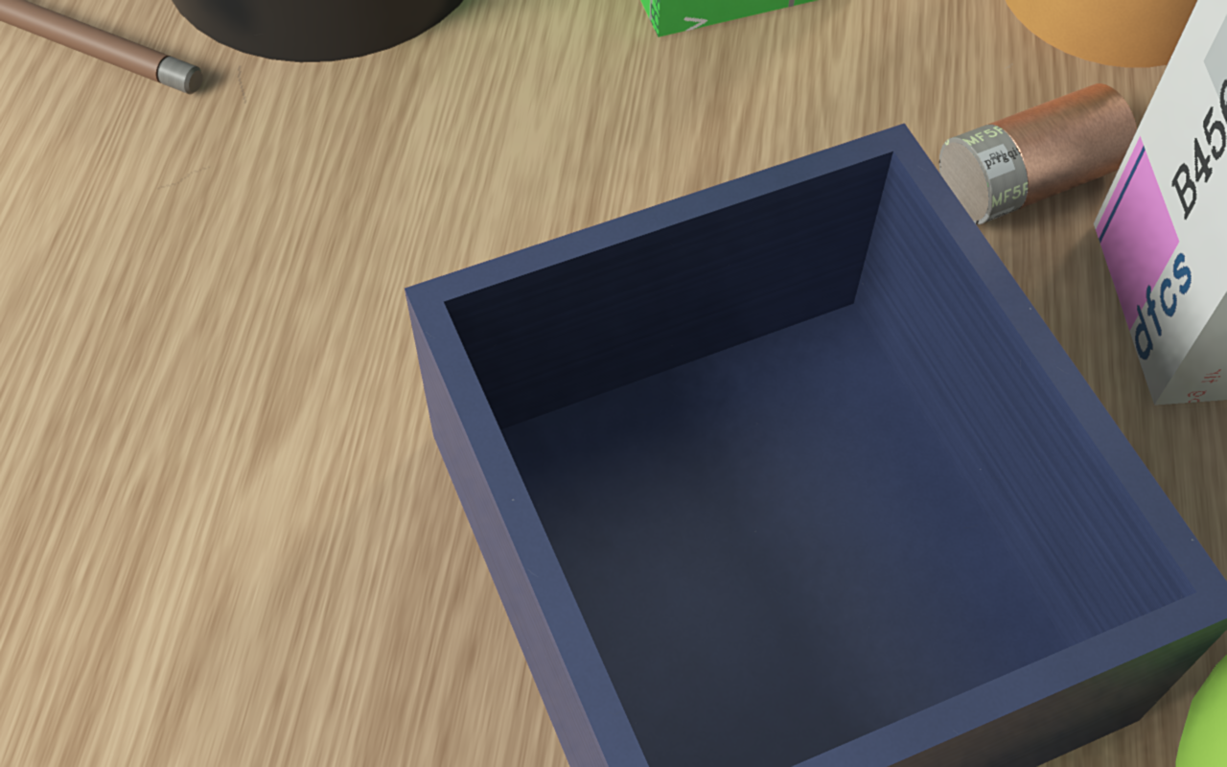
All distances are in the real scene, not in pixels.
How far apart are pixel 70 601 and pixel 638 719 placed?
14.3cm

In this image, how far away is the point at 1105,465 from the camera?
0.302 metres

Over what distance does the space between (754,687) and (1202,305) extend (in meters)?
0.145

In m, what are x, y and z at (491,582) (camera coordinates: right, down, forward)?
(-0.030, 0.049, 0.358)

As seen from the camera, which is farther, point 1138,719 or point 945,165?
point 945,165

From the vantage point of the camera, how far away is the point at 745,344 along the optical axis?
39.2cm

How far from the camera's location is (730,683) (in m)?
0.342

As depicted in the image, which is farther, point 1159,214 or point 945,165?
point 945,165

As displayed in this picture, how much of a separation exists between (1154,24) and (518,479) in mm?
264

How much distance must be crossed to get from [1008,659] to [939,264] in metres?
0.096

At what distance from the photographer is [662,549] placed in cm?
36.0

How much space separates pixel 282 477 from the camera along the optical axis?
0.373m

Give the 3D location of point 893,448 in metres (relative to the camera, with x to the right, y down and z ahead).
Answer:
(0.073, 0.017, 0.376)

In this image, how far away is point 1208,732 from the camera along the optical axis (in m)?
0.292

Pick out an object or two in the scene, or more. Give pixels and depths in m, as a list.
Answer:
- battery (1038,151): 0.402 m

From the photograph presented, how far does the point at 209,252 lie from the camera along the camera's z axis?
1.349 ft

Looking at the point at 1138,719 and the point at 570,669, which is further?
the point at 1138,719

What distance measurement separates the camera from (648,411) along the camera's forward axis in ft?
1.250
